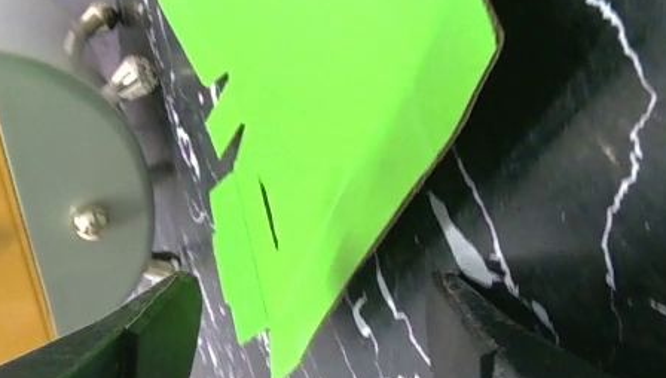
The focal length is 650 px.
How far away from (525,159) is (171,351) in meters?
0.076

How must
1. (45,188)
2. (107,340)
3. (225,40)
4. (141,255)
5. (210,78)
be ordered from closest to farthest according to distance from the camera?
(107,340), (225,40), (210,78), (45,188), (141,255)

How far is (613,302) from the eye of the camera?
0.105 meters

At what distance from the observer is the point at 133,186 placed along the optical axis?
1.338 feet

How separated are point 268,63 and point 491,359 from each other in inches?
5.91

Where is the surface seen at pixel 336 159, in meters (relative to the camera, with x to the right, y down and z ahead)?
(0.001, -0.008, 0.176)

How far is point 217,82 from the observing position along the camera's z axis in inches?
11.32

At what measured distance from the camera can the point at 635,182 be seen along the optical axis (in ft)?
0.315

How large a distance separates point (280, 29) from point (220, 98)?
8.0 cm

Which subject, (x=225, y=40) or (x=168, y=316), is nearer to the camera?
(x=168, y=316)

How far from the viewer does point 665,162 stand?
0.297 ft

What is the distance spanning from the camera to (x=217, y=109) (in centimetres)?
27.8

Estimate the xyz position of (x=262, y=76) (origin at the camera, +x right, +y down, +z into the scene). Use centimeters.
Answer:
(-2.5, -3.9, 22.8)

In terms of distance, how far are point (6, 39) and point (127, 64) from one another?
0.066 meters

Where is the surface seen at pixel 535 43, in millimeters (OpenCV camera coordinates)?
(34, -24, 109)

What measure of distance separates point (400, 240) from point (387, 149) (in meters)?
0.037

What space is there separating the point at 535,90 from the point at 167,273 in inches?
15.91

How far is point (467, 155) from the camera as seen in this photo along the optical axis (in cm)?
13.3

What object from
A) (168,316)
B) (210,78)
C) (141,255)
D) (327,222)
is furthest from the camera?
(141,255)

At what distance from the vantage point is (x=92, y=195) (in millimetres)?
398

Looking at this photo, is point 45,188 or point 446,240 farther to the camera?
point 45,188

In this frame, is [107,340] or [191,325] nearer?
[107,340]

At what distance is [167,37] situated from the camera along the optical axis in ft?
1.185
